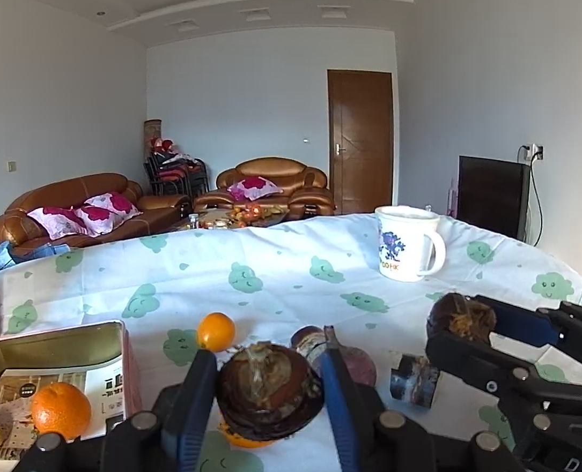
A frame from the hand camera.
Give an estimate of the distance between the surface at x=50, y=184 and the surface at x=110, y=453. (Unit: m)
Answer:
Roughly 3.20 meters.
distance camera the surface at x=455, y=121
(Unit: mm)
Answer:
Depth: 2507 millimeters.
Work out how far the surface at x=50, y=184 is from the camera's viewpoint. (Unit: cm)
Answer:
I'd estimate 238 centimeters.
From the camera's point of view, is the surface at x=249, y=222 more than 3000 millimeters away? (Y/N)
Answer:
N
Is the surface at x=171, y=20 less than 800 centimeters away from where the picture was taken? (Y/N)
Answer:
Y
